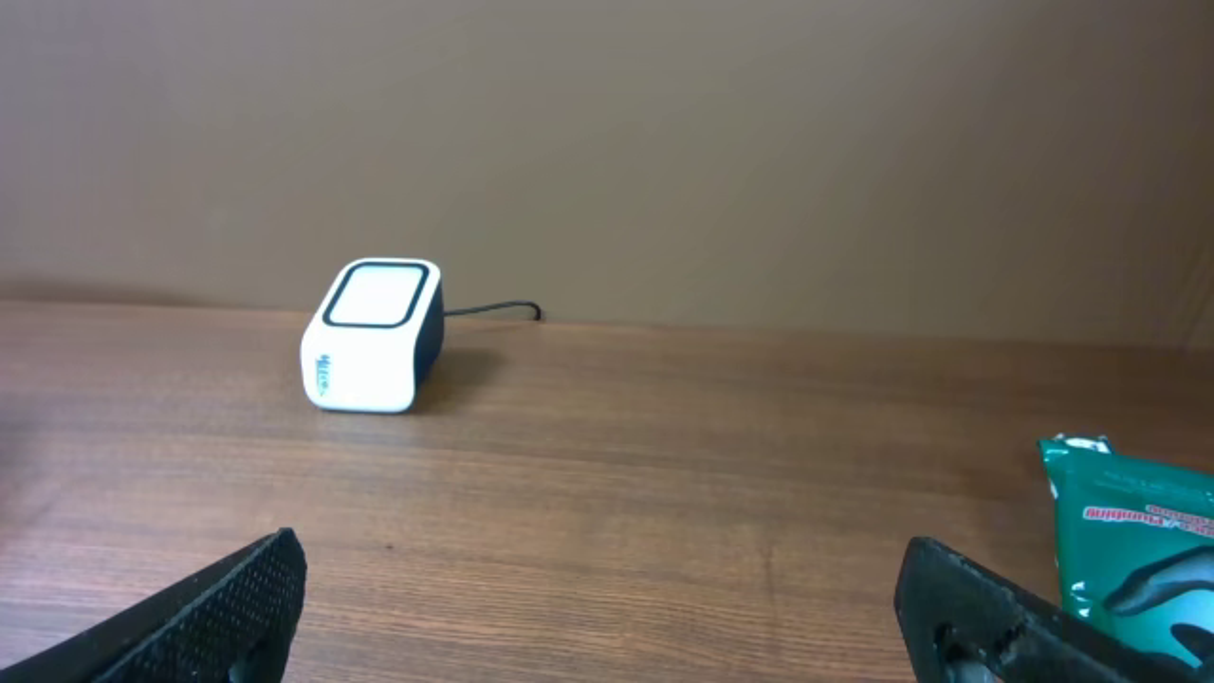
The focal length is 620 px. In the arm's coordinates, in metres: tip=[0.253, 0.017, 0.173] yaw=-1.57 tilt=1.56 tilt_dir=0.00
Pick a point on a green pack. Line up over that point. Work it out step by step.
Green pack: at (1131, 503)
Where the gripper would land: below the image
Offset right in the image ≈ 0.275 m
Offset up in the image ≈ 0.181 m
Image right, in the arm's axes = (cos(yaw), sin(yaw)) = (cos(-1.57), sin(-1.57)) = (0.001, -1.000)
Image up, in the arm's axes = (-sin(yaw), cos(yaw)) = (1.000, 0.001)
Move = offset right × image right + offset up × image up = 0.275 × (0.001, -1.000) + 0.181 × (1.000, 0.001) = (0.181, -0.275) m
New position = tip + move = (0.253, 0.017) + (0.181, -0.275) = (0.434, -0.258) m
Length of the move = √(0.181² + (-0.275)²) = 0.329 m
Already lined up (within 0.02 m)? 0.329 ≥ 0.02, so no
